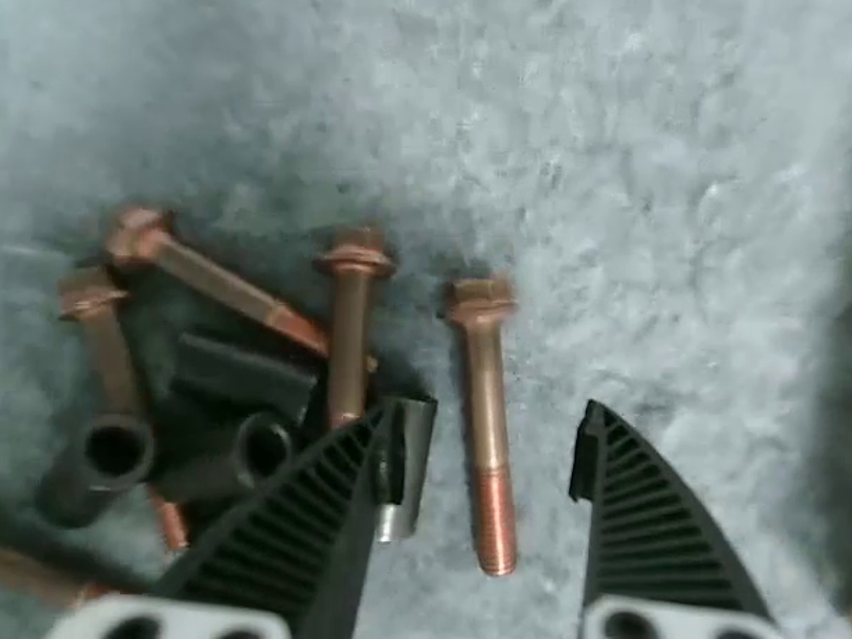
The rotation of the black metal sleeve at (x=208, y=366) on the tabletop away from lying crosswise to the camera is 18 degrees.
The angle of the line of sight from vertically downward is 4 degrees.
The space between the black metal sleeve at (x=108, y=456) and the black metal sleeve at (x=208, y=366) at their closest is 0.4 inches.
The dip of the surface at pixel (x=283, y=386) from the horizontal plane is 2 degrees.
